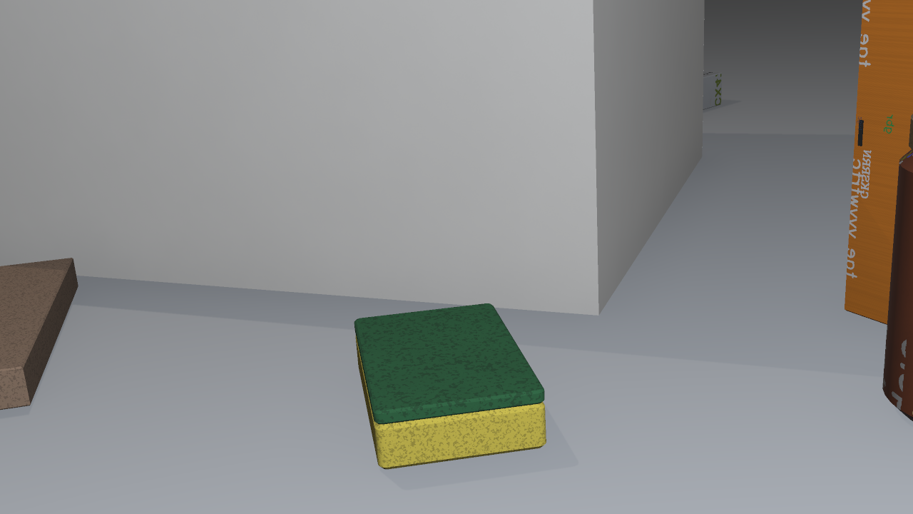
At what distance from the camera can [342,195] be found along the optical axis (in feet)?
1.910

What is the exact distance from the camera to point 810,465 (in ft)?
1.266

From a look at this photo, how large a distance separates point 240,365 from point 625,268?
23.8cm

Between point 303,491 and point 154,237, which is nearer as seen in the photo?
point 303,491

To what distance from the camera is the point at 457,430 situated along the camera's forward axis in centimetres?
40.0

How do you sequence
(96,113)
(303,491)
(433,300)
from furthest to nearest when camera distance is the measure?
(96,113), (433,300), (303,491)

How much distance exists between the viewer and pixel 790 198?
0.749 meters

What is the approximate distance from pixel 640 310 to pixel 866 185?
0.433 feet

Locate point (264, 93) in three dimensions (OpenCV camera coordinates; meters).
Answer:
(-0.110, -0.094, 0.580)

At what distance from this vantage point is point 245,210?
609mm

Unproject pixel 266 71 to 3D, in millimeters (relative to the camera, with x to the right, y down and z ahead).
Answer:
(-108, -106, 575)

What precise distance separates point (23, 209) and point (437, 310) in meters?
0.336

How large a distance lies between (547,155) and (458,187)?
5.5cm

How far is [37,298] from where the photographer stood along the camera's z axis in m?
0.568

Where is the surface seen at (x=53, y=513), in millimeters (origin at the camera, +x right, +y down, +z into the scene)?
(-154, 98, 385)

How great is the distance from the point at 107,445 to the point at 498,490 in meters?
0.176

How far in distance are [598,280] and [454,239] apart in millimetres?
84

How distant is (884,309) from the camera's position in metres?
0.510

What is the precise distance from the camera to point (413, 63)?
0.542 metres

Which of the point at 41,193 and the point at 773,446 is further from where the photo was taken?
the point at 41,193

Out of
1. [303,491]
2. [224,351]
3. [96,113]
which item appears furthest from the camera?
[96,113]

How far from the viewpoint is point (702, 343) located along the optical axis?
0.503m

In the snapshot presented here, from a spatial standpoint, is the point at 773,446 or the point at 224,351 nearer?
the point at 773,446
